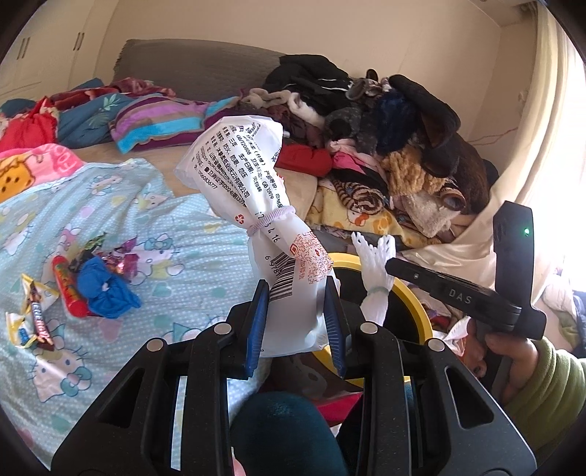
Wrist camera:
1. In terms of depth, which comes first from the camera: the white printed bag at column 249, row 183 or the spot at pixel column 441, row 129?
the white printed bag at column 249, row 183
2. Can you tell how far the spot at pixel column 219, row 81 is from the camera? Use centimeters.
124.9 cm
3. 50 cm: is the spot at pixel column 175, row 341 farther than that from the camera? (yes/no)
no
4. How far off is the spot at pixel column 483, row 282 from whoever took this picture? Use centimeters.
63.9 cm
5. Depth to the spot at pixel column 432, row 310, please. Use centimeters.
54.0 cm
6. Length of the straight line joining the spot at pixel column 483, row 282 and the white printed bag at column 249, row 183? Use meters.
0.961 m
